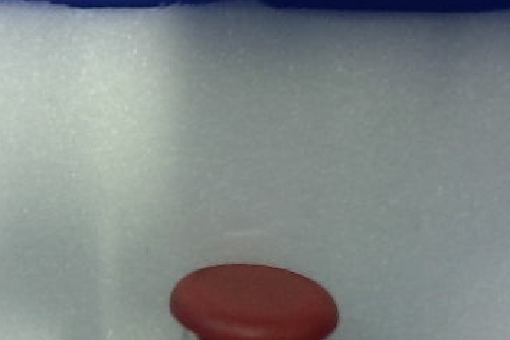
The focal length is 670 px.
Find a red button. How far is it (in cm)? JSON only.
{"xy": [244, 307], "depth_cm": 14.6}
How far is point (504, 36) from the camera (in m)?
0.162
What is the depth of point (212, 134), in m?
0.168
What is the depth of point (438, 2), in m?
0.162
